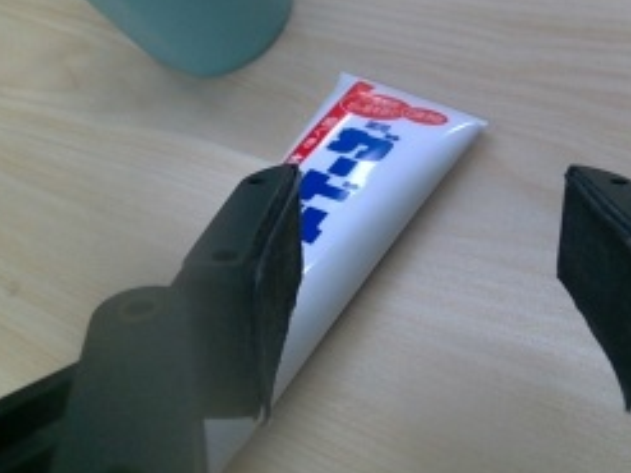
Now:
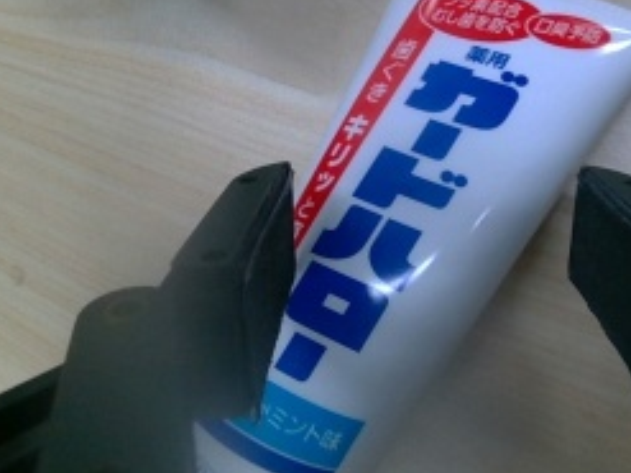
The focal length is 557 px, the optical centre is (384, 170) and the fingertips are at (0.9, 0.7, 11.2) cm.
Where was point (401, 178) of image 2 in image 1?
[319, 185]
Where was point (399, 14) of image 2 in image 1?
[329, 105]
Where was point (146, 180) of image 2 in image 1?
[141, 217]
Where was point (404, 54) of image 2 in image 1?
[329, 124]
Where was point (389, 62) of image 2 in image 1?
[319, 127]
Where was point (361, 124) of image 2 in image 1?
[298, 158]
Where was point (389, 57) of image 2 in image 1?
[320, 125]
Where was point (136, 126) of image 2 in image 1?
[140, 181]
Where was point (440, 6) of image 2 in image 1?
[353, 101]
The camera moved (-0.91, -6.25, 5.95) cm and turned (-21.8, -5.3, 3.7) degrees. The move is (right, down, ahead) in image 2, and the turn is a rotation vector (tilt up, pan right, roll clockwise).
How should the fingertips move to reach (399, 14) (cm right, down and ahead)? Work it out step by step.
Match in image 1: (329, 105)
Lens distortion: small
Corrected for the turn = (329, 105) rotated by (21.8, 5.3, -3.7) degrees = (366, -128)
Shift in y = -128 - 14 = -142 px
Pixels from centre = -128 - 170 = -298 px
Depth = (focal length * move down - pixels from centre * move ahead) / shift = (557 * (-6.25) - (-298) * 5.95) / (-142) = (-3481.25 - (-1773.1)) / (-142) = -1708.15 / (-142) = 12.0 cm
Right of the camera = (x - centre x) * depth / focal length = (399 - 384) * 12.0 / 557 = 0.3 cm
Down from the camera = (y - centre y) * depth / focal length = (14 - 170) * 12.0 / 557 = -3.4 cm
From the fingertips = (right, down, depth) - fingertips = (0.3, -3.4, 12.0) - (0.9, 0.7, 11.2) = (-0.6, -4.1, 0.8) cm
Between the fingers? no
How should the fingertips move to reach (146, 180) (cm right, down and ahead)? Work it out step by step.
Match in image 1: (141, 217)
Lens distortion: small
Corrected for the turn = (141, 217) rotated by (21.8, 5.3, -3.7) degrees = (190, 17)
Shift in y = 17 - 180 = -163 px
Pixels from centre = 17 - 170 = -153 px
Depth = (focal length * move down - pixels from centre * move ahead) / shift = (557 * (-6.25) - (-153) * 5.95) / (-163) = (-3481.25 - (-910.35)) / (-163) = -2570.9 / (-163) = 15.8 cm
Right of the camera = (x - centre x) * depth / focal length = (146 - 384) * 15.8 / 557 = -6.8 cm
Down from the camera = (y - centre y) * depth / focal length = (180 - 170) * 15.8 / 557 = 0.3 cm
From the fingertips = (right, down, depth) - fingertips = (-6.8, 0.3, 15.8) - (0.9, 0.7, 11.2) = (-7.7, -0.4, 4.6) cm
Between the fingers? no
